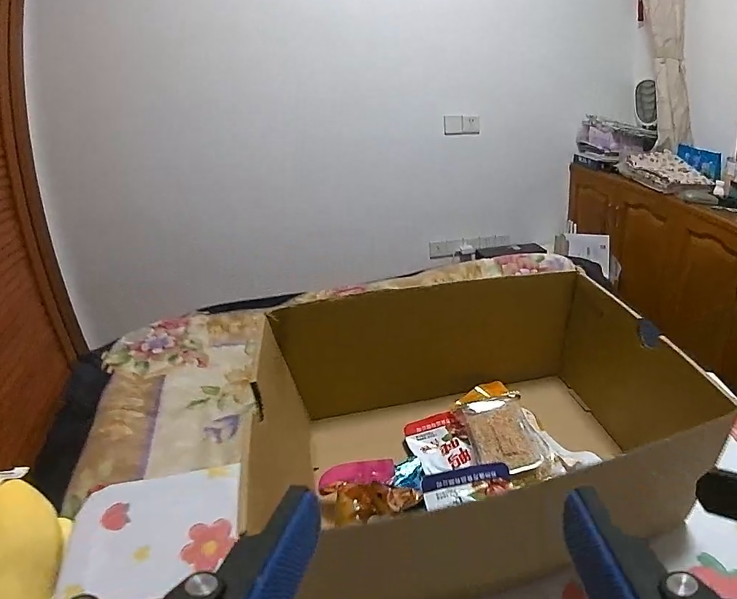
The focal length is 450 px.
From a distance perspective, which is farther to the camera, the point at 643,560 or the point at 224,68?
the point at 224,68

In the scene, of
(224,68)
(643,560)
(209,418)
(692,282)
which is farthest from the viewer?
(224,68)

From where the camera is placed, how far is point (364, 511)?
28.5cm

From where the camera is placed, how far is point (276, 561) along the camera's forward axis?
84mm

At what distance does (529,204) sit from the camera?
2.146 m

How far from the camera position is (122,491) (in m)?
0.368

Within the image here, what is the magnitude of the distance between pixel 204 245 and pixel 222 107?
2.037 feet

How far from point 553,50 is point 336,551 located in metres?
2.280

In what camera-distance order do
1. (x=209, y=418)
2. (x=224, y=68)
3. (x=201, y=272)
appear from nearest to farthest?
(x=209, y=418)
(x=224, y=68)
(x=201, y=272)

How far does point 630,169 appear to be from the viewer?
1611mm

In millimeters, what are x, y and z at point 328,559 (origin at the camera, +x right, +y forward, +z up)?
(-23, 189, -123)

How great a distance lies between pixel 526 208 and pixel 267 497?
217.9 cm

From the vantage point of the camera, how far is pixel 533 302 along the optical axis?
41.7 cm

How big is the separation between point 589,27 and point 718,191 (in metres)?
1.081

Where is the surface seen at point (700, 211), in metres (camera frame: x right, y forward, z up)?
(1.152, 1.262, 0.373)

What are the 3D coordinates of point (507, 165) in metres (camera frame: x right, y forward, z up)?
(0.644, 2.040, 0.669)

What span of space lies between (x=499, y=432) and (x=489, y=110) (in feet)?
6.263

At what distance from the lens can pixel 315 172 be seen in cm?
191.8

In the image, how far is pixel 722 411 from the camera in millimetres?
221

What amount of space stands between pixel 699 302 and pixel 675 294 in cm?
14.1

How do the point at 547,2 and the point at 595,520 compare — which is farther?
the point at 547,2

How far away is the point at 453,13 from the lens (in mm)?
1693

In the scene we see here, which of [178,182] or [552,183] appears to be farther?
[552,183]
